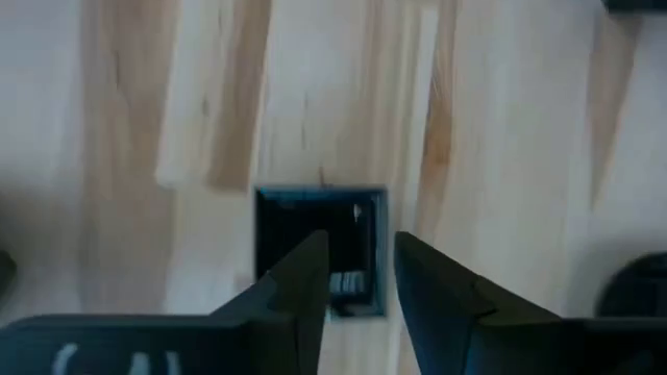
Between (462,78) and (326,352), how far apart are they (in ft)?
0.53

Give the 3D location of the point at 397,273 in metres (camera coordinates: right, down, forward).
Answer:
(0.018, 0.024, 0.100)

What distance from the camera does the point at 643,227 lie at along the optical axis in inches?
7.68

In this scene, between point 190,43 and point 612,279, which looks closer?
point 190,43

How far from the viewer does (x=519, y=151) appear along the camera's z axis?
18.7cm

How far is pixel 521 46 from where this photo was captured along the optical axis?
0.19 metres

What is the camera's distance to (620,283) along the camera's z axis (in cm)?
18.8

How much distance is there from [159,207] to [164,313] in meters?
0.05

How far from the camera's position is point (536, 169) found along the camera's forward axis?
18.8cm

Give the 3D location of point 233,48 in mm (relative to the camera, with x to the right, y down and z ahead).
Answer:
(-51, -72, 169)

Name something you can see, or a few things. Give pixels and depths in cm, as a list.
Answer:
- small square plate (296,225): 16.4 cm

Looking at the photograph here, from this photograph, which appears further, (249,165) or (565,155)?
(565,155)

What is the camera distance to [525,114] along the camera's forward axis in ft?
0.62

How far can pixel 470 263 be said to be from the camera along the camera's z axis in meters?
0.18

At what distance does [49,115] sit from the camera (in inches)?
6.25

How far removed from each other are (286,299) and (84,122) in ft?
0.52

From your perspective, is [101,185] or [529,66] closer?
[101,185]

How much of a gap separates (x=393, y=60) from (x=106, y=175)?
0.15m
